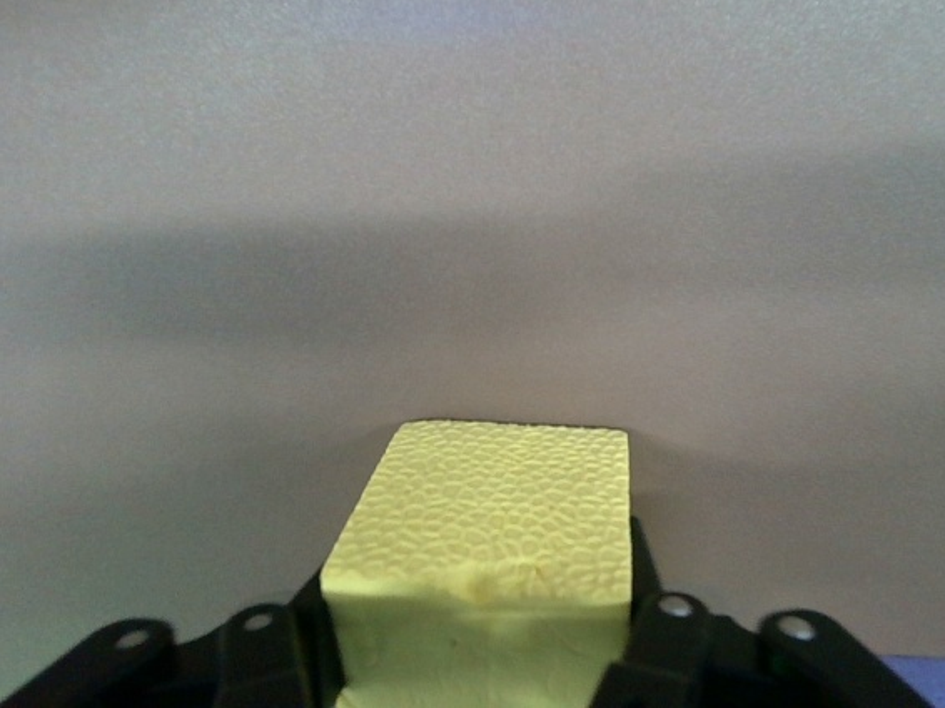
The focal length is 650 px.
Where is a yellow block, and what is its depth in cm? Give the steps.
Location: (476, 575)
Opposite edges: (326, 564), (630, 564)
Size in pixels = 630 - 326 = 304 px
True size ≈ 5.6 cm
Distance from the camera = focal length * true size / size in pixels = 650 * 5.6 / 304 = 12.0 cm
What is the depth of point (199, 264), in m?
0.162
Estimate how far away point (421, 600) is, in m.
0.114
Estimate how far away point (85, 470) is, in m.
0.184
